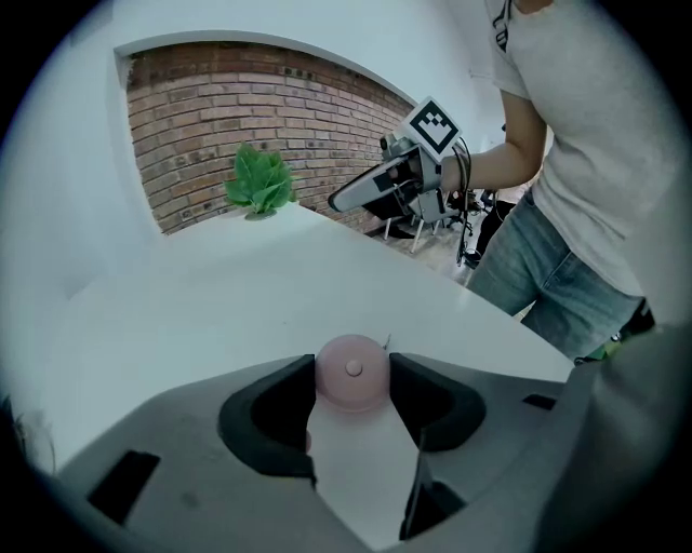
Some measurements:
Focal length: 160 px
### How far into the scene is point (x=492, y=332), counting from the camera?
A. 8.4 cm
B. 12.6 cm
B

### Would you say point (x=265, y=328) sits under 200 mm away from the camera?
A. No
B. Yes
B

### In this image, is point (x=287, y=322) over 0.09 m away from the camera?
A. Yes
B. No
A

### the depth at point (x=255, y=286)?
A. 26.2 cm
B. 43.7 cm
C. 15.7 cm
C

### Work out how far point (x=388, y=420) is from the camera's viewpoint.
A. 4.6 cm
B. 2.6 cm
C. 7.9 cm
C

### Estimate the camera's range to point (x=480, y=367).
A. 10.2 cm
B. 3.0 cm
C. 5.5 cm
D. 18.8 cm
A

